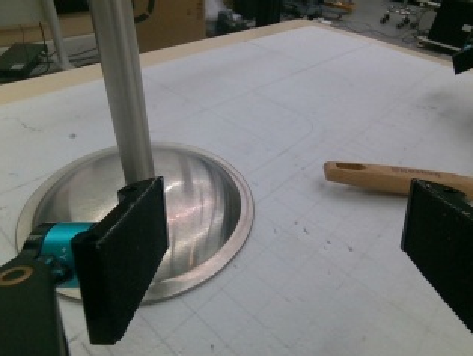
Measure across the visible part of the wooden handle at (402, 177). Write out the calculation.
True size ≈ 1.9 cm
Endpoints: (400, 194), (404, 168)
Size in pixels = √((404 - 400)² + (194 - 168)²) = 26 px
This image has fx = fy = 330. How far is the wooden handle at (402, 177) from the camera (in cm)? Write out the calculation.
Depth = focal length × true size / size in pixels = 330 × 1.9 / 26 = 24.1 cm
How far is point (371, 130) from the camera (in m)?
0.333
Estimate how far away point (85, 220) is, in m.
0.203
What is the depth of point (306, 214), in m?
0.227
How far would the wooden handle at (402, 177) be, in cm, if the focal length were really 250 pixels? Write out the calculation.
Depth = focal length × true size / size in pixels = 250 × 1.9 / 26 = 18.3 cm
